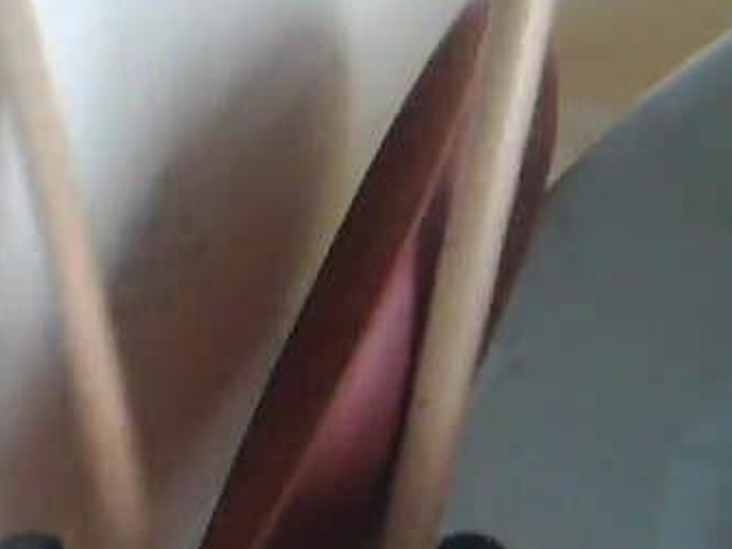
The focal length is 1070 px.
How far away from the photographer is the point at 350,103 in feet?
0.850

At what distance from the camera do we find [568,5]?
0.298 m

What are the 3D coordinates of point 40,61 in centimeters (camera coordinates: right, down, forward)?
(-5.0, -3.3, 16.3)

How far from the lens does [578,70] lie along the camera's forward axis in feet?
1.026

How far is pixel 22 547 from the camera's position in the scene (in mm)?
105

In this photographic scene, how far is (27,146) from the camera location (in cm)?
16.6

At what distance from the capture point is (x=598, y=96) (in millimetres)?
316

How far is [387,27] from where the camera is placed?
0.858 ft

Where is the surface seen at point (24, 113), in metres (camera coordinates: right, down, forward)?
(-0.053, -0.025, 0.163)

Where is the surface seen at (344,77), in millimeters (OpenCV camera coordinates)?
(-5, -46, 252)

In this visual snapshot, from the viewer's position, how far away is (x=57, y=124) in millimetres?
169

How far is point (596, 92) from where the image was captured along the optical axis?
1.036 feet
